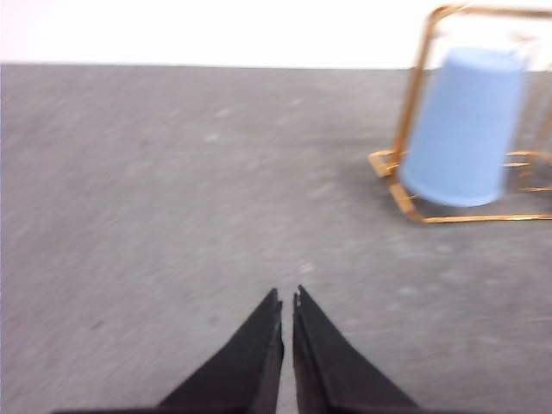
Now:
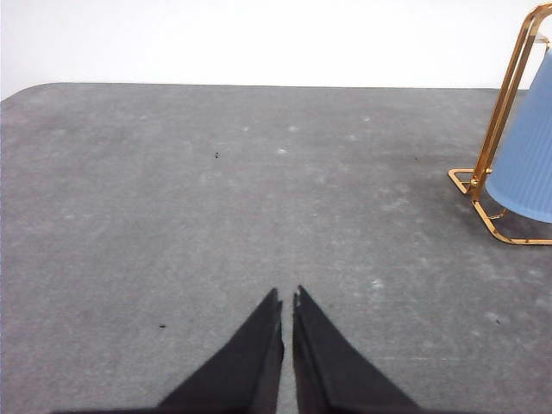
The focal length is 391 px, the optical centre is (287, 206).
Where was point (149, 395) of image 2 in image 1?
[89, 393]
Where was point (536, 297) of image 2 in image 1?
[445, 271]
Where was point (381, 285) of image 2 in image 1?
[311, 268]
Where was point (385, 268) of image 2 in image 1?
[314, 252]
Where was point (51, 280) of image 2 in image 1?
out of view
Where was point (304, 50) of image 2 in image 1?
[231, 29]
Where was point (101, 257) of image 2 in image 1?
[25, 259]
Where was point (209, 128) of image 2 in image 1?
[134, 114]
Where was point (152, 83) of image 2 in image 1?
[67, 62]
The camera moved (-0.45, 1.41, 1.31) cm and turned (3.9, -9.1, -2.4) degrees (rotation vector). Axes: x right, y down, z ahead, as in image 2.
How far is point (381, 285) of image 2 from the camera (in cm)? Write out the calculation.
Match in image 1: (311, 268)
Lens distortion: small
With the camera's turn undone = (311, 268) rotated by (-3.9, 9.1, 2.4) degrees = (372, 300)
Disparity in y = 300 - 285 = 15 px
Pixels from centre = 300 - 206 = 94 px
Depth = (focal length · move down - pixels from centre · move ahead) / disparity = (391 · 1.41 - 94 · 1.31) / 15 = (551.31 - 123.14) / 15 = 428.17 / 15 = 28.5 cm
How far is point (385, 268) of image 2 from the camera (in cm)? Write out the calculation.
Match in image 1: (314, 252)
Lens distortion: small
With the camera's turn undone = (314, 252) rotated by (-3.9, 9.1, 2.4) degrees = (376, 283)
Disparity in y = 283 - 268 = 15 px
Pixels from centre = 283 - 206 = 77 px
Depth = (focal length · move down - pixels from centre · move ahead) / disparity = (391 · 1.41 - 77 · 1.31) / 15 = (551.31 - 100.87) / 15 = 450.44 / 15 = 30.0 cm
